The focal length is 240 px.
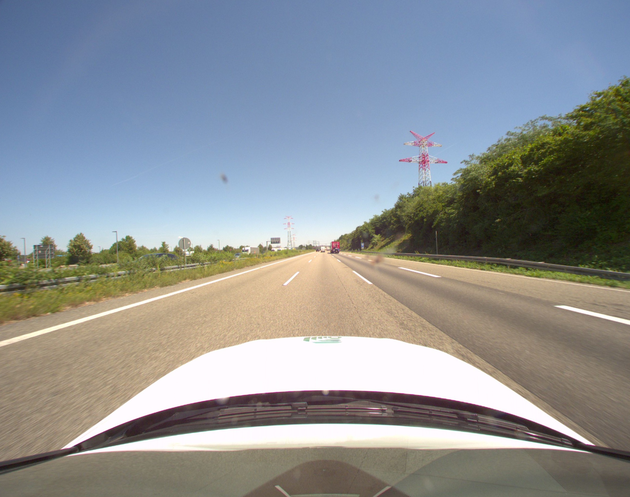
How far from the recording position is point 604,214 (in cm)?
1316

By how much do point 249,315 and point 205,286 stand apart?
19.1 ft

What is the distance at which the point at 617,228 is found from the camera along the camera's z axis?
1265cm

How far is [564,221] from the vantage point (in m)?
14.2

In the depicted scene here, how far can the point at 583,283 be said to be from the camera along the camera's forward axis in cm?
884

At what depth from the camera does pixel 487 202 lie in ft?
64.2

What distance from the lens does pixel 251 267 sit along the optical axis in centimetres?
2126

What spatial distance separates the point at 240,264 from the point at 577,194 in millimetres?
23823

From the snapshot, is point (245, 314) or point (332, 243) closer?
point (245, 314)

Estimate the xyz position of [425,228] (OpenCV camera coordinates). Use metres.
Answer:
(15.55, -2.68, 34.41)

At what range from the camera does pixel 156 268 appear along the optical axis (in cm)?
1151

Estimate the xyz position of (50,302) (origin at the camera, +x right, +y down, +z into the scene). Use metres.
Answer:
(-6.93, 1.41, 6.07)

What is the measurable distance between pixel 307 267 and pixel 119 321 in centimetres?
1462

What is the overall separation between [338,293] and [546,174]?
1830 cm

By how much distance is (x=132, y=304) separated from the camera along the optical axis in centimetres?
681

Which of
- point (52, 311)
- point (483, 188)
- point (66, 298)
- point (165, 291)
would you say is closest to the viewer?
point (52, 311)

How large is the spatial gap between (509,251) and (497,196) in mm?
5871

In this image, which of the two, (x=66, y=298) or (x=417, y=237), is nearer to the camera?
(x=66, y=298)

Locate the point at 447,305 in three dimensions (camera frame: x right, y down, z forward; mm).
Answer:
(3291, 1481, 6047)

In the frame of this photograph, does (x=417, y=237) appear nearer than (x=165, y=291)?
No

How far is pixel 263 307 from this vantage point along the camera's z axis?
619 cm

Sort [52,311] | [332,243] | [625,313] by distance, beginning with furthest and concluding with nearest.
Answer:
[332,243], [52,311], [625,313]

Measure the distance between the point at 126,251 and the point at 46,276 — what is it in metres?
65.6
